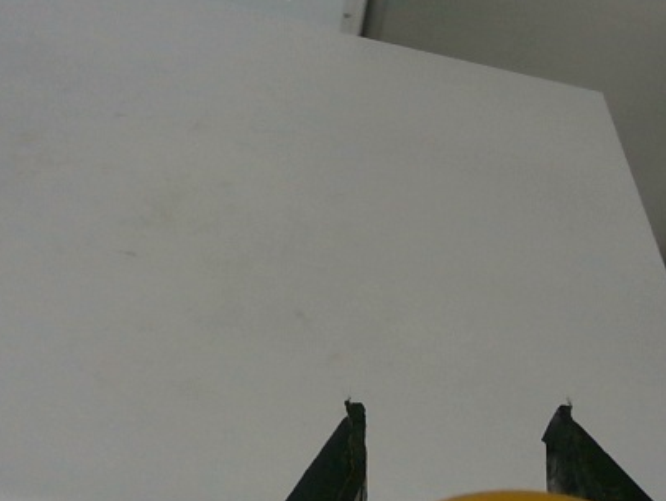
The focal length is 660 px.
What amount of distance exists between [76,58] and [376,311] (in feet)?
1.071

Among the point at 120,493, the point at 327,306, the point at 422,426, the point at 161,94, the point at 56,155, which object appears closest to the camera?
the point at 120,493

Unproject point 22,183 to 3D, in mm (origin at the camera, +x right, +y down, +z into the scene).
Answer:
(-190, -41, 427)

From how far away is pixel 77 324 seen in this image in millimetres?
354

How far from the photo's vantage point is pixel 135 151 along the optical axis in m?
0.467

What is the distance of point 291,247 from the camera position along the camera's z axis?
42.1cm

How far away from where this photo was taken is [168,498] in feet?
0.958

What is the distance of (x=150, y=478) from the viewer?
0.976 ft

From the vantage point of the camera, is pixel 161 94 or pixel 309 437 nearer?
pixel 309 437

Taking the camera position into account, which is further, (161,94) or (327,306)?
(161,94)

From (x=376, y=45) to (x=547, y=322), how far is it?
1.142ft

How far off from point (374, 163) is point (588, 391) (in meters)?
0.231

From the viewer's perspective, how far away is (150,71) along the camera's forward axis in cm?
54.5

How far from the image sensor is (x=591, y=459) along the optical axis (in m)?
0.083

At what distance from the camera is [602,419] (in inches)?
14.24

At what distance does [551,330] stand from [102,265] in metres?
0.273

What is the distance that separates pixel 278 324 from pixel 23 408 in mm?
131

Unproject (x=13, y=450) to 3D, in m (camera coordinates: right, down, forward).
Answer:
(-0.140, 0.089, 0.299)

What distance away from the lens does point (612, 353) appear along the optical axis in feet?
1.312

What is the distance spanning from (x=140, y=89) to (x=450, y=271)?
0.908 feet

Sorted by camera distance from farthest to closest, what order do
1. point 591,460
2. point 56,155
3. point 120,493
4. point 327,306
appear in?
1. point 56,155
2. point 327,306
3. point 120,493
4. point 591,460

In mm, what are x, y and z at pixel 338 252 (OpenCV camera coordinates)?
(4, 2, 425)
